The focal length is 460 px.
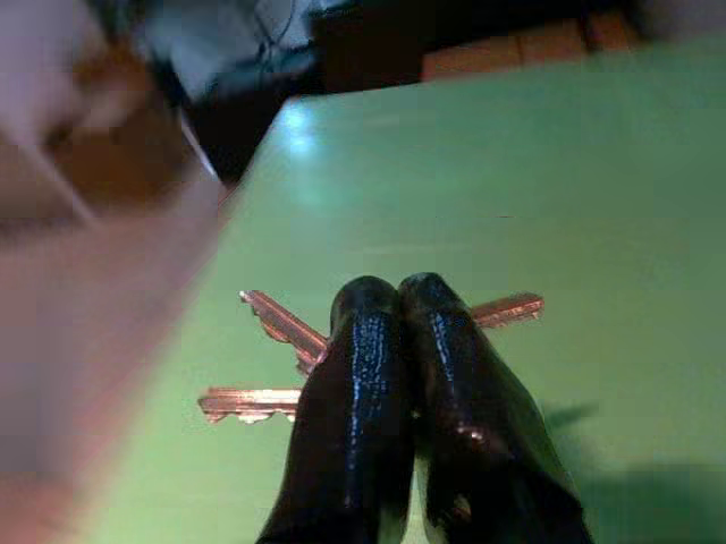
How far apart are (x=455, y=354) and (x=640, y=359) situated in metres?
0.217

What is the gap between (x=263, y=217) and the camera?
409mm

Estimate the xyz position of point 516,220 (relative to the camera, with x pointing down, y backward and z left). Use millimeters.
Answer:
(-35, -327, -110)

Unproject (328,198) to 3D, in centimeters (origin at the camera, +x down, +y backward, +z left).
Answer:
(-6.2, -40.3, 3.0)

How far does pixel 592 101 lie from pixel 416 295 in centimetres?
40.1

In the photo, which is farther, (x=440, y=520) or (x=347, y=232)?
(x=347, y=232)

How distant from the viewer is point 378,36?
0.827 metres

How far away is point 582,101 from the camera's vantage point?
0.405 meters

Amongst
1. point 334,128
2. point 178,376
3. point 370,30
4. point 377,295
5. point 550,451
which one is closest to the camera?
point 550,451

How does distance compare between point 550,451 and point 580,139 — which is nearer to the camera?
point 550,451

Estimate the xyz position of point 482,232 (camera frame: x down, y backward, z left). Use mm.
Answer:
(-26, -327, -86)

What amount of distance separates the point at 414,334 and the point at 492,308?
0.044 m

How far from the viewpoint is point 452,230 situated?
0.336 meters

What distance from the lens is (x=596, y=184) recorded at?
33.0cm

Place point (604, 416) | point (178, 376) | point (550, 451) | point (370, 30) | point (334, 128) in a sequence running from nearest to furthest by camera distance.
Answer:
point (550, 451)
point (604, 416)
point (178, 376)
point (334, 128)
point (370, 30)

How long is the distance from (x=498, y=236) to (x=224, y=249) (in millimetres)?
225

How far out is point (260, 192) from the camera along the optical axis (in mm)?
436

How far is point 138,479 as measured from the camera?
0.269 meters

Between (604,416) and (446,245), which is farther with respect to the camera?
(446,245)

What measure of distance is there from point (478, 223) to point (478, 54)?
57.7 cm

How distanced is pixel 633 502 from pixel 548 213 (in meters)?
0.189

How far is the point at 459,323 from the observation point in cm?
7.3

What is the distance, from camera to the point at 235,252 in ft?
1.264
